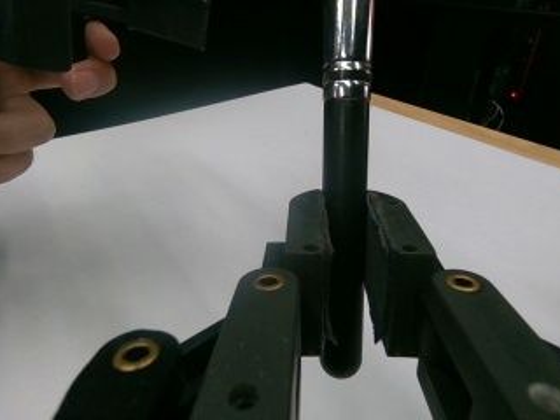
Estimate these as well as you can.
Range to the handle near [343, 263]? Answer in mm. 89 millimetres
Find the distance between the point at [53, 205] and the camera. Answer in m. 0.325 metres
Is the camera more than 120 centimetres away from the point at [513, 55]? yes
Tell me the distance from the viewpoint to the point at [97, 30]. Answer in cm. 18.9 centimetres
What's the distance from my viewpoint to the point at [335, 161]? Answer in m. 0.084 metres
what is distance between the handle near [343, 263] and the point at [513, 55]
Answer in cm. 201.6 centimetres
